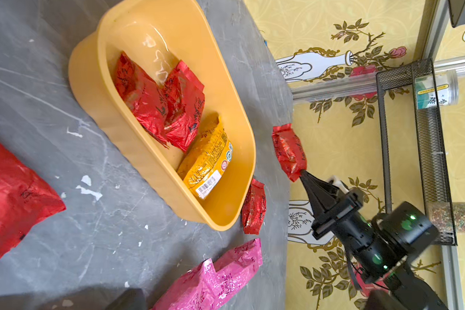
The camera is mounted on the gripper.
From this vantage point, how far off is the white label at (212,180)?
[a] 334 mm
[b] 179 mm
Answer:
a
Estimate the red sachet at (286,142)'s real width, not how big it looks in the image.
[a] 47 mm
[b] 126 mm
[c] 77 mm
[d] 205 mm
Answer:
a
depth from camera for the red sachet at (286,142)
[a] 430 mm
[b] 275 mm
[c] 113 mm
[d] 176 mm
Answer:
a
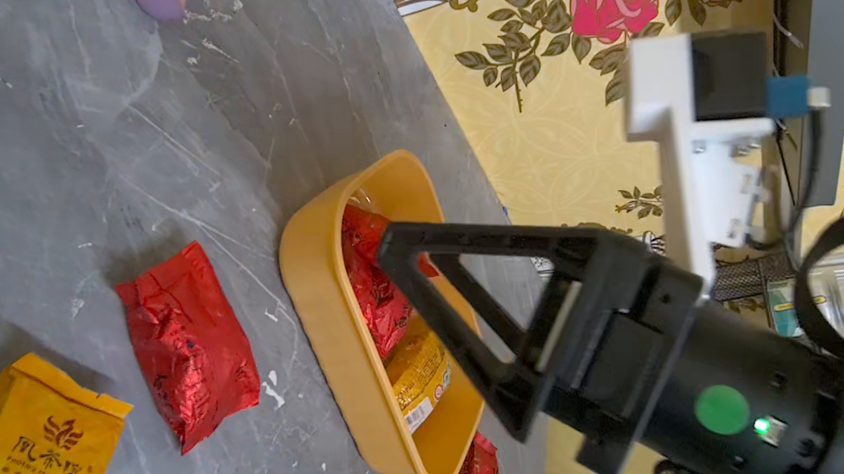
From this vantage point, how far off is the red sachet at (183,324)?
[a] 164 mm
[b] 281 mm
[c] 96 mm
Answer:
b
